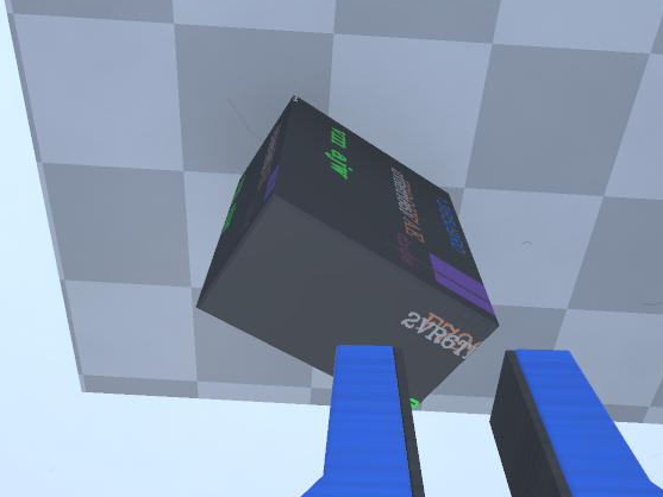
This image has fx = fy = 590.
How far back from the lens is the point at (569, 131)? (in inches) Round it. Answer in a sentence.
In camera coordinates, the point at (569, 131) has a depth of 8 inches.
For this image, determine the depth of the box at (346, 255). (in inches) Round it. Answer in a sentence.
The distance from the camera to the box at (346, 255) is 5 inches.
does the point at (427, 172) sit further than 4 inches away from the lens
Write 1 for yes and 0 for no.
1
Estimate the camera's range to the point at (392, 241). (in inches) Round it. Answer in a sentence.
Along the camera's viewing axis, the point at (392, 241) is 6 inches out.
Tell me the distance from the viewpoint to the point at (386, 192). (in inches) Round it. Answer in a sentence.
The point at (386, 192) has a depth from the camera of 7 inches.
